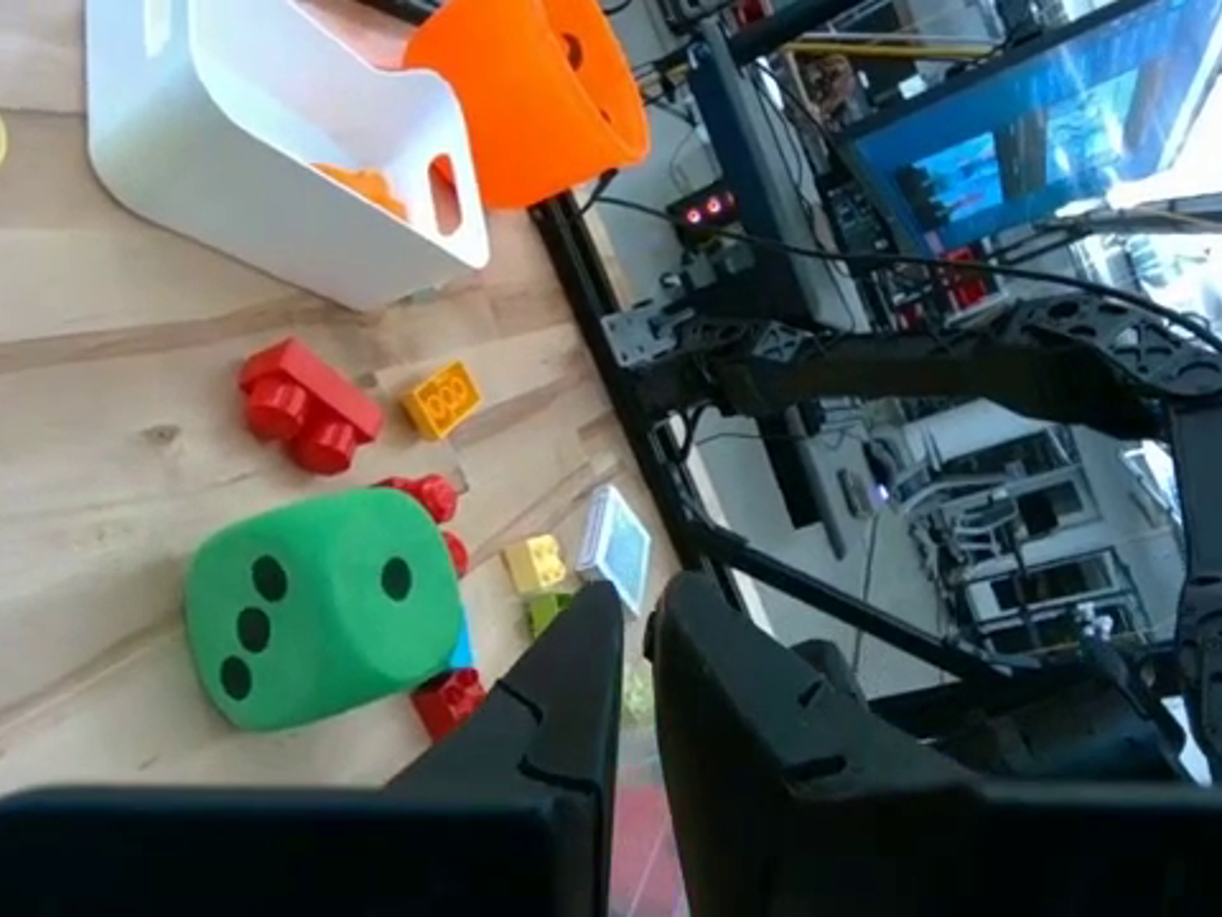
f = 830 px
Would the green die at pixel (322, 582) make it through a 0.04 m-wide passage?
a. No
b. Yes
a

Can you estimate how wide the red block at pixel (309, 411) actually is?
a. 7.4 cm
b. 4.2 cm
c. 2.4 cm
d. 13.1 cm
b

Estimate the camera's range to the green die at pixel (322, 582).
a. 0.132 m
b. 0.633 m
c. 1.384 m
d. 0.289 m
d

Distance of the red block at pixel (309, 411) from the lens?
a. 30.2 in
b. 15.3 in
b

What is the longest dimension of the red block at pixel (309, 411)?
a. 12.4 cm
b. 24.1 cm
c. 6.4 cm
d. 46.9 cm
c

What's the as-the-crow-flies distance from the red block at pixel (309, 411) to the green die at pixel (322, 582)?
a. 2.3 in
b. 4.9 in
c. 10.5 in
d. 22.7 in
b

